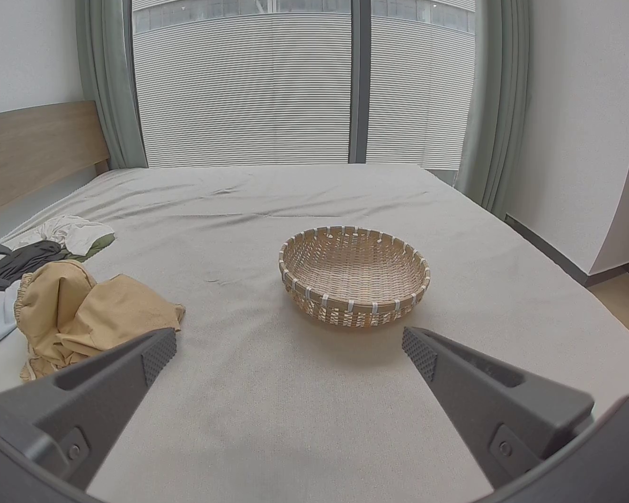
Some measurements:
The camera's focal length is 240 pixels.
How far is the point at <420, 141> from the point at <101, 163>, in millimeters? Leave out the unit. 2031
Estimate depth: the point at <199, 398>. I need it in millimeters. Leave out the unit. 302
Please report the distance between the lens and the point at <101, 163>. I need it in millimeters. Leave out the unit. 1156
